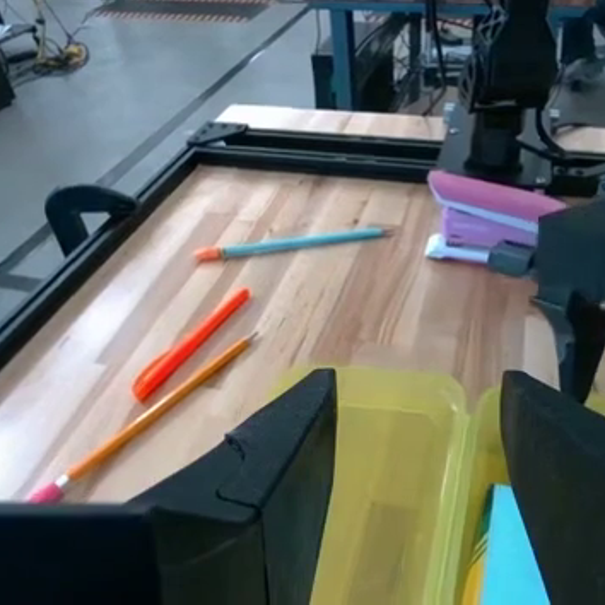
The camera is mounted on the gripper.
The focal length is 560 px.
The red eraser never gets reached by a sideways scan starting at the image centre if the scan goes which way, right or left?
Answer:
Right
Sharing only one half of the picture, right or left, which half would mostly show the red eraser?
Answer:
Left
